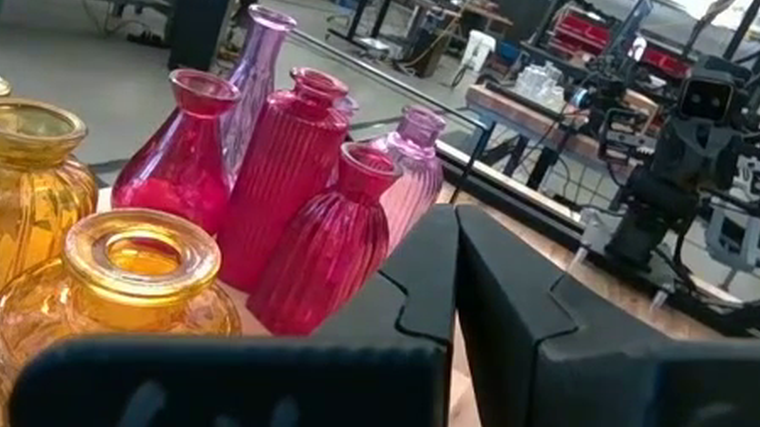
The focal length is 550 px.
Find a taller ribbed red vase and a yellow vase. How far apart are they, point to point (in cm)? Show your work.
Taller ribbed red vase: at (298, 134), depth: about 30.0 cm
Yellow vase: at (129, 282), depth: about 15.1 cm
Offset in the image plane: about 4.4 cm
Depth offset = 30.0 - 15.1 = 14.9 cm
Total distance = sqrt(offset in the image plane^2 + depth offset^2) = sqrt(4.4^2 + 14.9^2) = 15.5 cm
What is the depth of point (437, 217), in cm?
9.8
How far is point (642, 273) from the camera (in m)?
0.703
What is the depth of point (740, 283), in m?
3.586
